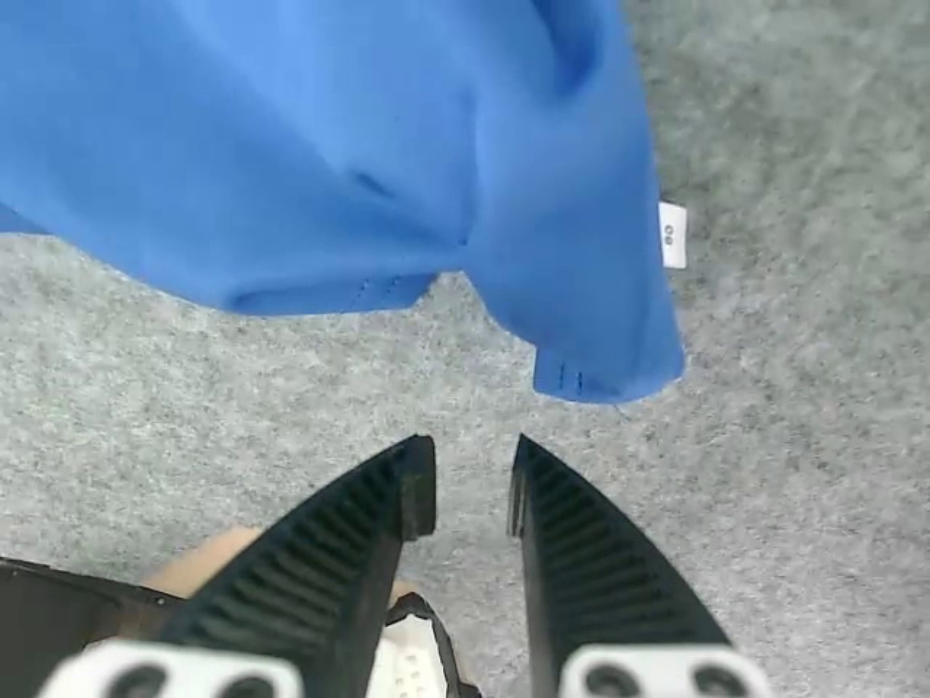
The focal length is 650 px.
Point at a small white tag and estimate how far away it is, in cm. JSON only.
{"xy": [673, 217], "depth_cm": 17.0}
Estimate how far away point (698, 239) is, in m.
0.174
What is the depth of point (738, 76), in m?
0.152
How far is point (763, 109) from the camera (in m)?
0.155
